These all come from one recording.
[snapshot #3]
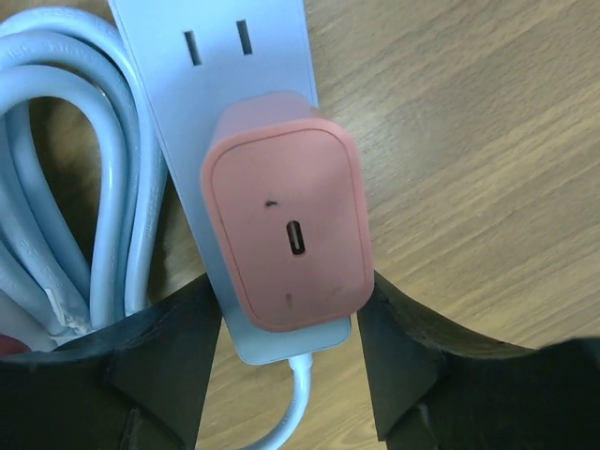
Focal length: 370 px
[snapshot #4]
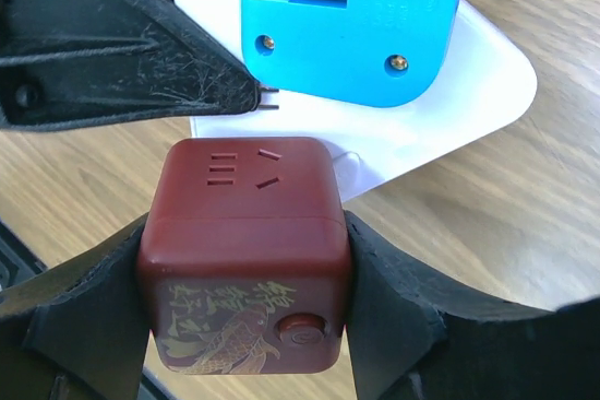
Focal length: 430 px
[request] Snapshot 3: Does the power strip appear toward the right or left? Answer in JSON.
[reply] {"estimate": "left"}
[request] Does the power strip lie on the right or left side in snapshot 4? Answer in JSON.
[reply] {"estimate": "right"}
